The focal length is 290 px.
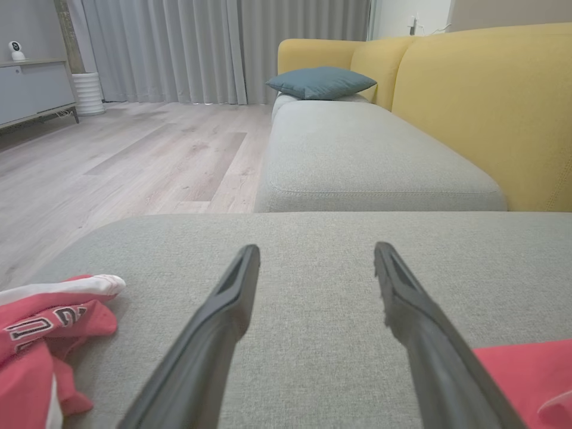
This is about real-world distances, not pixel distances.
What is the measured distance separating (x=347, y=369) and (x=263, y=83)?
372.9 centimetres

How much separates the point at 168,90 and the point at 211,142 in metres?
1.925

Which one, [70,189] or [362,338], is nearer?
[362,338]

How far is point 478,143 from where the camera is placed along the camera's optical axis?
2.508 ft

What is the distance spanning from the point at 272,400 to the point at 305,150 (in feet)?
2.058

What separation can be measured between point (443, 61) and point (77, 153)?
6.766 ft

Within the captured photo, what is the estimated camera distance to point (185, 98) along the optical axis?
3.632m

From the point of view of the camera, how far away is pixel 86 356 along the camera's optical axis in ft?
0.751

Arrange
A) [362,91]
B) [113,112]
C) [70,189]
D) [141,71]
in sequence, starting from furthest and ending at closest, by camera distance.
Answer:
[141,71] > [113,112] > [362,91] > [70,189]

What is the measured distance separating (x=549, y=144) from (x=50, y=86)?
120.67 inches

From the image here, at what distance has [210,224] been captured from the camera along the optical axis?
41.4 centimetres

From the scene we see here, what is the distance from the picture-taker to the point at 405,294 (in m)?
0.075

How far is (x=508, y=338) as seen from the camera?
21.3 centimetres

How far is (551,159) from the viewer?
0.538 m

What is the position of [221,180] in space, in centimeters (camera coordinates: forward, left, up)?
(150.3, 31.6, 16.7)

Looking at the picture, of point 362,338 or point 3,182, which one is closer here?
point 362,338

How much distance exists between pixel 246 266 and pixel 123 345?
20.4cm

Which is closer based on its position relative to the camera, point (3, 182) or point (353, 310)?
point (353, 310)

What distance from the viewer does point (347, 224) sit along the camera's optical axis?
397mm

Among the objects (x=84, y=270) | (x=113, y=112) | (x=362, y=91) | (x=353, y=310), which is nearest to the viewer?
(x=353, y=310)

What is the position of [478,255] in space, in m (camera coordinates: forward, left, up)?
(0.311, -0.220, -0.047)

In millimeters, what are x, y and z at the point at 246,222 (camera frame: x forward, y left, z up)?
(417, 54, -12)

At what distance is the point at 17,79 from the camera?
2.052 meters
